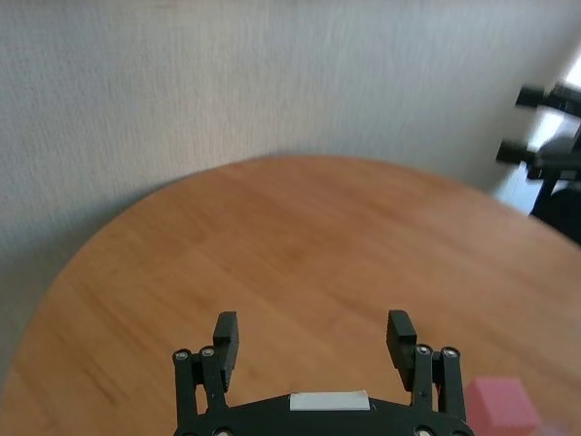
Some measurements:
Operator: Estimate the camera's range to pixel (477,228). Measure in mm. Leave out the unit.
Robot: 474
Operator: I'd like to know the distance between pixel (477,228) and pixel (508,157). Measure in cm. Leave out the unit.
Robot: 19.7
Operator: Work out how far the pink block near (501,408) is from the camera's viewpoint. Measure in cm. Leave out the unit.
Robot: 23.1
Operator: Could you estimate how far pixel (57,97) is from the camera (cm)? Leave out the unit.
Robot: 37.5
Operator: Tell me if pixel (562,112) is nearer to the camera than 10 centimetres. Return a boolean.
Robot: false
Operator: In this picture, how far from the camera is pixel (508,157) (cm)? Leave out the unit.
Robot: 29.7
